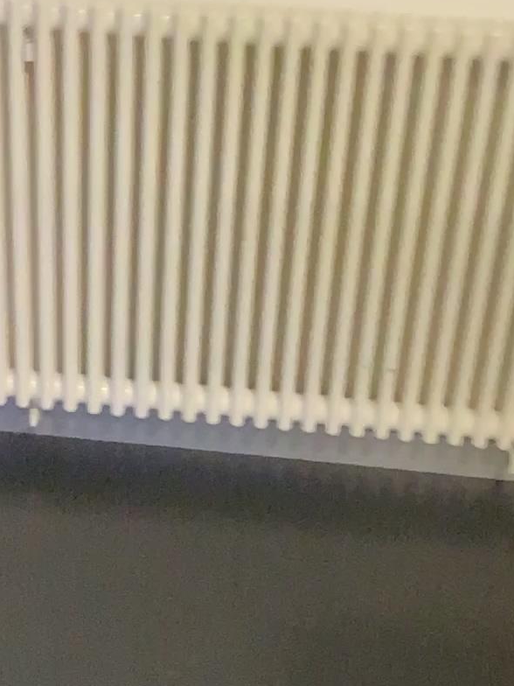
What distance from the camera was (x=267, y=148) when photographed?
2.46 metres

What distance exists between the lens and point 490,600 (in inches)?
92.6

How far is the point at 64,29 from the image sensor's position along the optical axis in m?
2.38

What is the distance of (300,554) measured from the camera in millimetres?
2452

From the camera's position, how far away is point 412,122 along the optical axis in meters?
2.42

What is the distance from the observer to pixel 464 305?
8.37 feet

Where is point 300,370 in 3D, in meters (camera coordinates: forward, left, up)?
(2.61, -0.08, -0.05)

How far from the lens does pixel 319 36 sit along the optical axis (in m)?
2.36

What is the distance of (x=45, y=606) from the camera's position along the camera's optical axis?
7.37 ft

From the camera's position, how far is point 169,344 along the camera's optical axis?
2609mm
